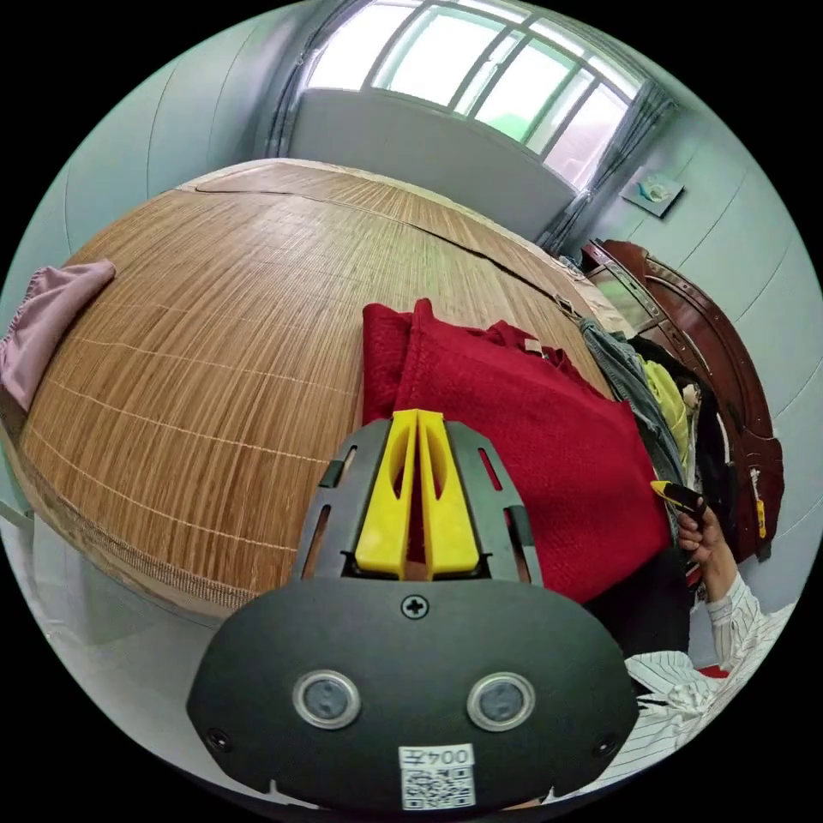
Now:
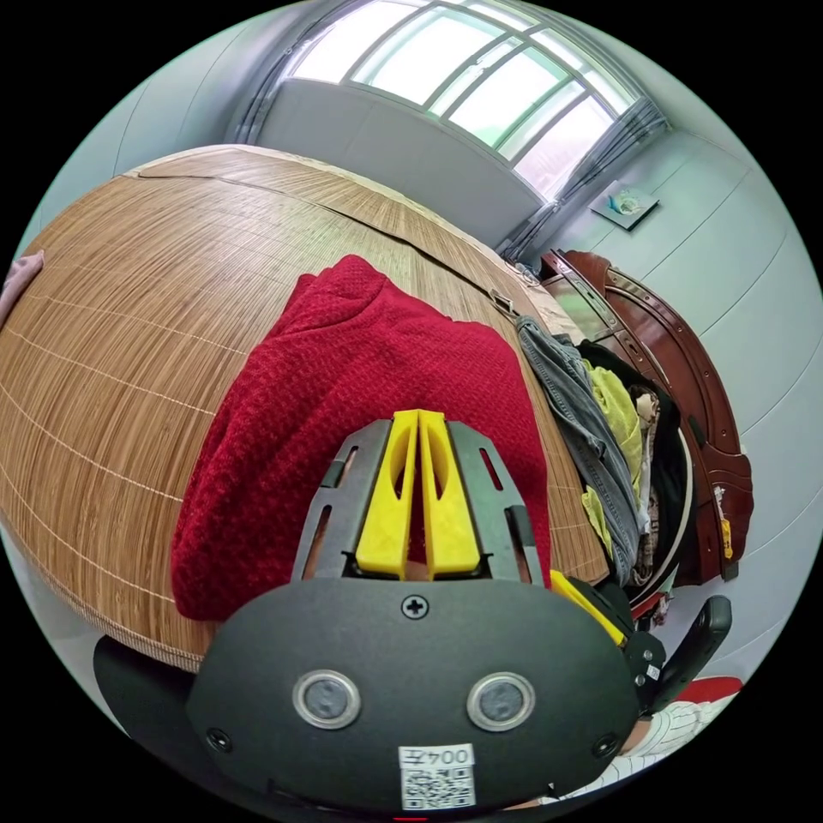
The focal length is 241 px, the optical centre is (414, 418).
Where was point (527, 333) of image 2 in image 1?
[591, 333]
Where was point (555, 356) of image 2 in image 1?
[617, 354]
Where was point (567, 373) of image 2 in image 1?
[627, 369]
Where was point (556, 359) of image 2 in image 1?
[618, 357]
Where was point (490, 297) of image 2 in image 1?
[556, 302]
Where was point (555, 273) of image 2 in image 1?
[596, 263]
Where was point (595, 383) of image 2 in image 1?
[649, 376]
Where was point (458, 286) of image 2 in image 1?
[532, 295]
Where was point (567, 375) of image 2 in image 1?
[627, 370]
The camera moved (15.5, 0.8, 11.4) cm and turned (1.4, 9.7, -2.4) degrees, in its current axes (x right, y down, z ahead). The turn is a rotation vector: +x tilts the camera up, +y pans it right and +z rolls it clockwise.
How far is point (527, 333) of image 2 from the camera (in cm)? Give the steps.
Match in image 1: (591, 333)
Lens distortion: too large to triangulate
Depth ≈ 64.0 cm
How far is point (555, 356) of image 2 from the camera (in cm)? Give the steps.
Match in image 1: (617, 354)
Lens distortion: too large to triangulate
Depth ≈ 56.5 cm
